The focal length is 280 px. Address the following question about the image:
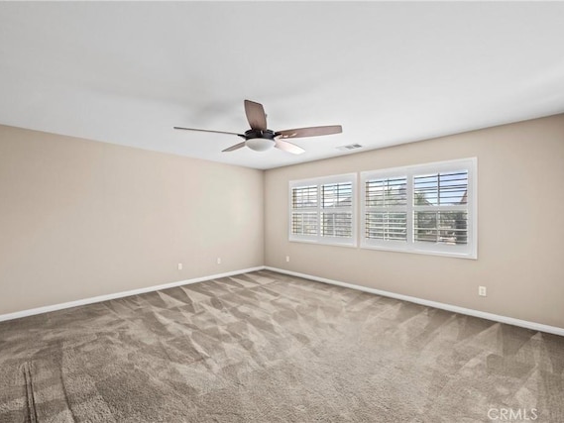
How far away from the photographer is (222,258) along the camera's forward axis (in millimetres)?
6001

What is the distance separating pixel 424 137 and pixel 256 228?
4.06 m

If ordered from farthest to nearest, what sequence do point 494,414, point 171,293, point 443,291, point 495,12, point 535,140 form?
point 171,293 > point 443,291 > point 535,140 > point 494,414 > point 495,12

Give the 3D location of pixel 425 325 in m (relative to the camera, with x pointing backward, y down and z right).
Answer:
(-3.42, 1.40, 1.76)

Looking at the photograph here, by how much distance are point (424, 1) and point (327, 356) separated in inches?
112

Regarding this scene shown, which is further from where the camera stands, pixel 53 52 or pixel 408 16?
pixel 53 52

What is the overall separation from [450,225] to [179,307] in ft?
13.4

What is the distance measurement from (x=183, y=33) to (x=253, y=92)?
0.90 metres

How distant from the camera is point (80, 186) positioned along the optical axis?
421 cm

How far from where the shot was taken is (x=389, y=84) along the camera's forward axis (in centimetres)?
250

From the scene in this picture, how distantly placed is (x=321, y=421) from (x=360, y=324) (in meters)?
1.78

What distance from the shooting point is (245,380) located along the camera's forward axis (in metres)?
2.30

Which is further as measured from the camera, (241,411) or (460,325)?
(460,325)

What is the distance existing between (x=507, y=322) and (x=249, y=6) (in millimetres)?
4353

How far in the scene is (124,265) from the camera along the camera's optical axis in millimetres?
4635

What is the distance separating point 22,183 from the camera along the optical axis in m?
3.73

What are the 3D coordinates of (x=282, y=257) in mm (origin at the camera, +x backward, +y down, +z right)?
(-6464, 1061, 0)

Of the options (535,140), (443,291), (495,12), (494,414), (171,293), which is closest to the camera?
(495,12)

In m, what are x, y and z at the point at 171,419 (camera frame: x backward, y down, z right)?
(-1.86, 1.39, -0.74)

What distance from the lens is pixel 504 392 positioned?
213cm

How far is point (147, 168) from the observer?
489 centimetres

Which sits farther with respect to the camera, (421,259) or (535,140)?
(421,259)

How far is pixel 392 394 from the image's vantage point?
2124 mm
